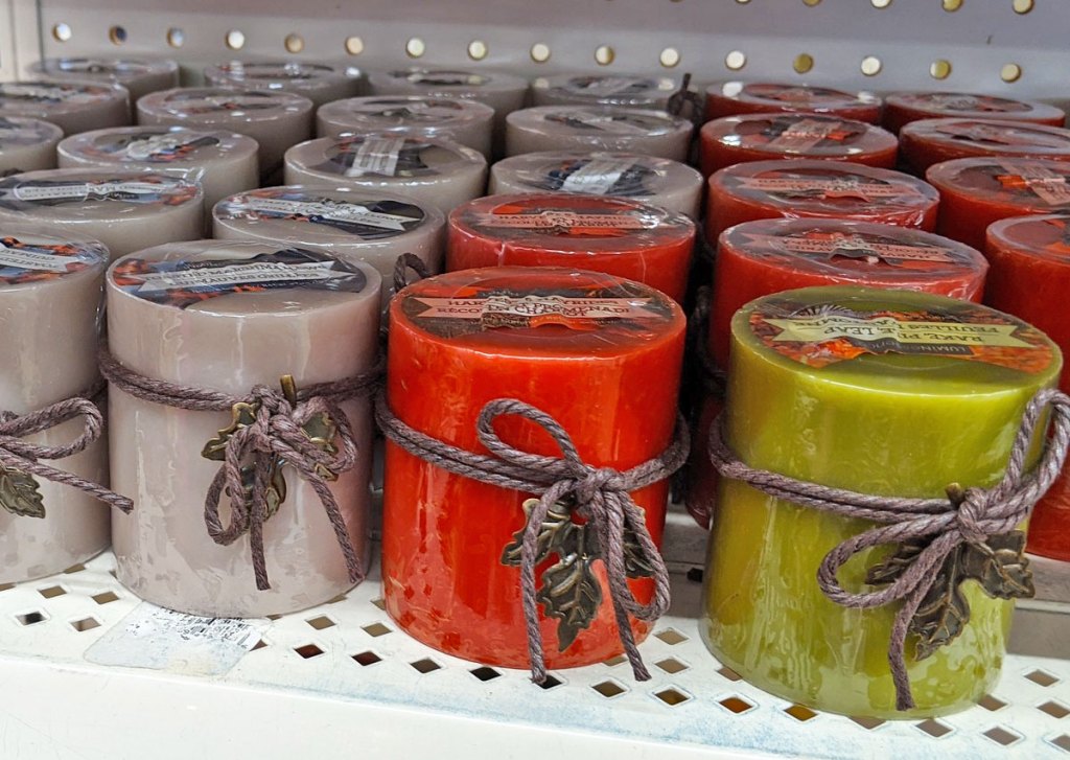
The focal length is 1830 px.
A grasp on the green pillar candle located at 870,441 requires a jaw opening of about 6 cm.
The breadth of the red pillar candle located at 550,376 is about 7 cm.
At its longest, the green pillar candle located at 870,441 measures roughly 10 cm.
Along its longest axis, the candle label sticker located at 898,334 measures 7 cm.
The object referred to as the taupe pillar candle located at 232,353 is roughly 9 cm long.
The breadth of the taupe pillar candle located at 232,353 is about 7 cm.
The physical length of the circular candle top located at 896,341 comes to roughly 8 cm.
